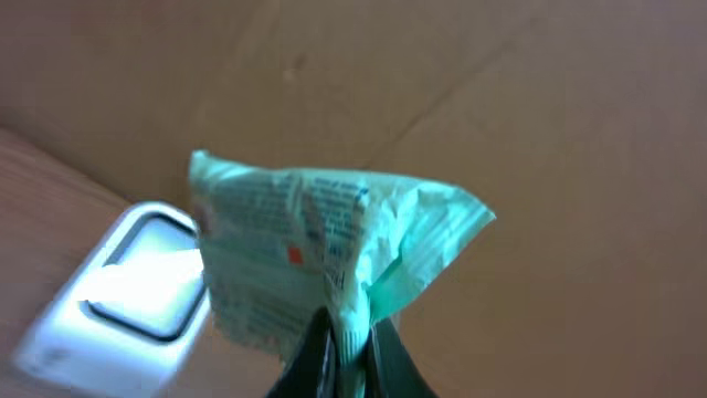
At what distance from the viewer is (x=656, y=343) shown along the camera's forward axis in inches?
15.93

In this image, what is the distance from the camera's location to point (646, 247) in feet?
1.07

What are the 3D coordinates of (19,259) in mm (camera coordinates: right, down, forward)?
(-254, 47, 272)

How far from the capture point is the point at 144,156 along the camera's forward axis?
12.83 inches

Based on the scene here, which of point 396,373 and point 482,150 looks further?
point 482,150

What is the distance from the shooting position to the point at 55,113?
31.0 centimetres

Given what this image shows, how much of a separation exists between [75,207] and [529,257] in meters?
0.43

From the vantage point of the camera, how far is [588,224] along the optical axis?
316mm

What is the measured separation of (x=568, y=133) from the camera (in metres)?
0.27

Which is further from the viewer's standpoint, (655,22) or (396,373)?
(655,22)

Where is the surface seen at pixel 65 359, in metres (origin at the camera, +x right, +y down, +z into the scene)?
(-0.185, 0.106, 0.231)

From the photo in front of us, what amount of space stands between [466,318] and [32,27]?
48.5cm

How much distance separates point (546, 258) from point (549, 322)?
0.11m

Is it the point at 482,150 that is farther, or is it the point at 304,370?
the point at 482,150

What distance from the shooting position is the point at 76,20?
0.851 feet

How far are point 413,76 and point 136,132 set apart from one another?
0.24 meters

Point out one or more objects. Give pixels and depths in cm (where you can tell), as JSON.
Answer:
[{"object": "mint-green packet", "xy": [322, 249]}, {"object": "white scanner", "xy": [134, 289], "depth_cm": 24.7}]

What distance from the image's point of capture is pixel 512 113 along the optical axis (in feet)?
0.86
